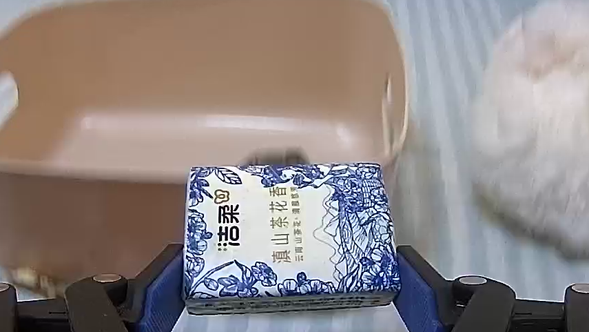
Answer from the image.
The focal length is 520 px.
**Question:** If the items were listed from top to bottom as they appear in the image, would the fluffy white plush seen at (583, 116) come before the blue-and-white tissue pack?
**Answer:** yes

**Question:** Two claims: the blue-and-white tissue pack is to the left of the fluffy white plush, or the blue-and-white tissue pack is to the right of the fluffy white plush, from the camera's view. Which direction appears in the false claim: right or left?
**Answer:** right

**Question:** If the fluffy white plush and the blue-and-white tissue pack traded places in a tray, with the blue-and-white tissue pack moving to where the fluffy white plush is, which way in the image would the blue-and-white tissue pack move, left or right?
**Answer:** right

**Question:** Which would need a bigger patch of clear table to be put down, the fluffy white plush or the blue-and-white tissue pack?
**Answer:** the fluffy white plush

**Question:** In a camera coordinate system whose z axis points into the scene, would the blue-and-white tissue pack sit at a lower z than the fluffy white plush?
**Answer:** yes

